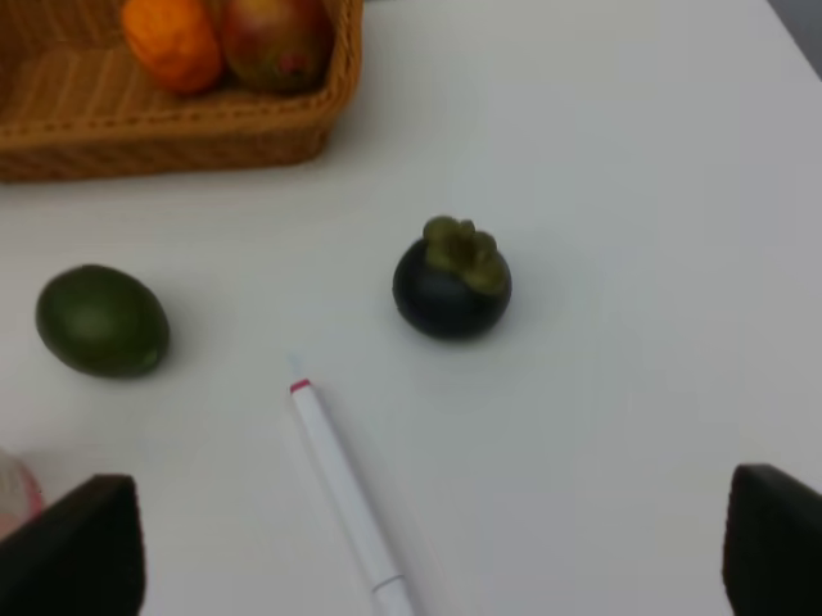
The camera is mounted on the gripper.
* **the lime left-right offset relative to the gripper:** 15.5 cm left
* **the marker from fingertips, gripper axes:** 1.3 cm left / 16.2 cm down / 16.7 cm forward
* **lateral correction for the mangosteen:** right
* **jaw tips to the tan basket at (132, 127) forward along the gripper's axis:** 35.1 cm
